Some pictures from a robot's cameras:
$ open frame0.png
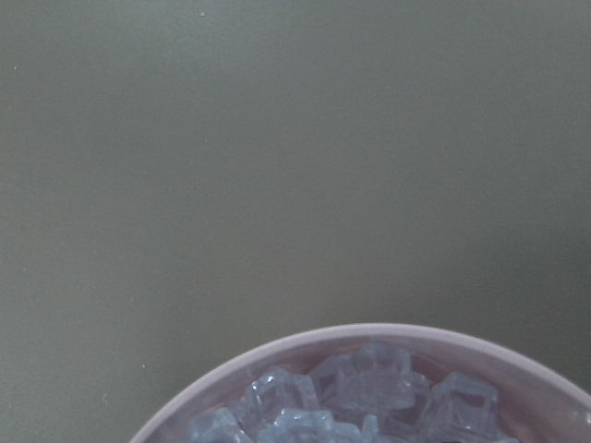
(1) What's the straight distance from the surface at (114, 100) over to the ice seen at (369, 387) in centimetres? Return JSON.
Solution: {"result_cm": 21}
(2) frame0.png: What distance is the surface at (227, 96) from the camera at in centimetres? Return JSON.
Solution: {"result_cm": 25}
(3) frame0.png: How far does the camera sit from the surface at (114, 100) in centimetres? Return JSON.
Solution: {"result_cm": 25}
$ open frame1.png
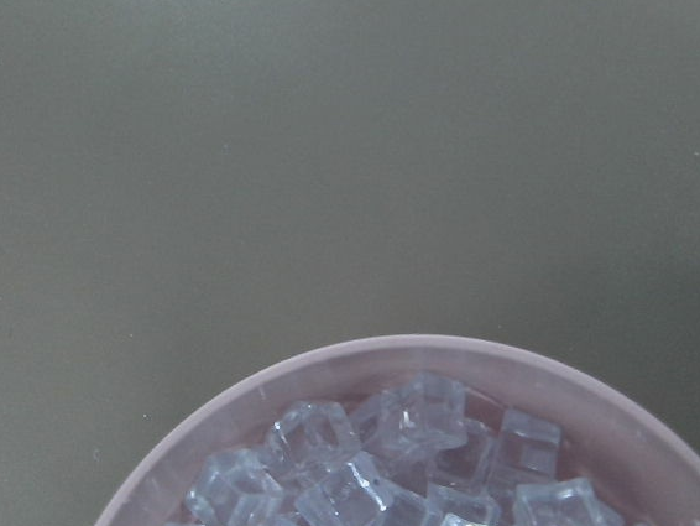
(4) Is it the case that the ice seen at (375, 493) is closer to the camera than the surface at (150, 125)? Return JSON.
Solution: {"result": true}
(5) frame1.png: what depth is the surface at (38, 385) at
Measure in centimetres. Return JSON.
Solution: {"result_cm": 26}
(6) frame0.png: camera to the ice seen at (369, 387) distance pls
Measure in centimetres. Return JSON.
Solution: {"result_cm": 17}
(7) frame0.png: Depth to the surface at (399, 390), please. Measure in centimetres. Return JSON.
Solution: {"result_cm": 17}
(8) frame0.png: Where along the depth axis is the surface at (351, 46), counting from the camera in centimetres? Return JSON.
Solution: {"result_cm": 25}
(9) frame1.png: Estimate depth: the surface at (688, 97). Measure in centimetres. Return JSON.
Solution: {"result_cm": 27}
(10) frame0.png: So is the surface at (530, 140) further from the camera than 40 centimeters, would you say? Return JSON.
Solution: {"result": false}
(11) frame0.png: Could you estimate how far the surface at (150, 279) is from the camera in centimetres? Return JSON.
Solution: {"result_cm": 24}
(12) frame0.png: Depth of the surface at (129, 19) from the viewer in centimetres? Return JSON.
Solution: {"result_cm": 26}
